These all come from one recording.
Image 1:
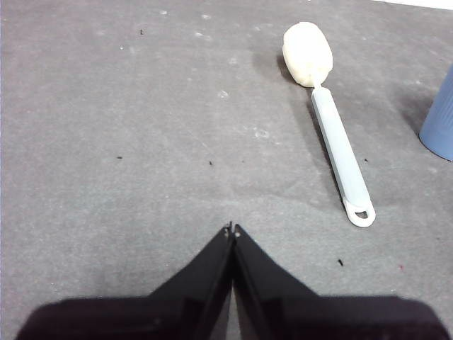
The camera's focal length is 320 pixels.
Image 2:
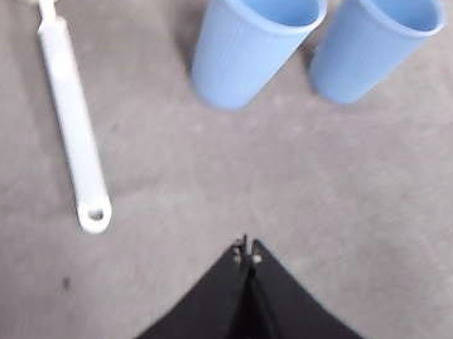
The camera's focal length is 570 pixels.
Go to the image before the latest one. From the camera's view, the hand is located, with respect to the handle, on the left.
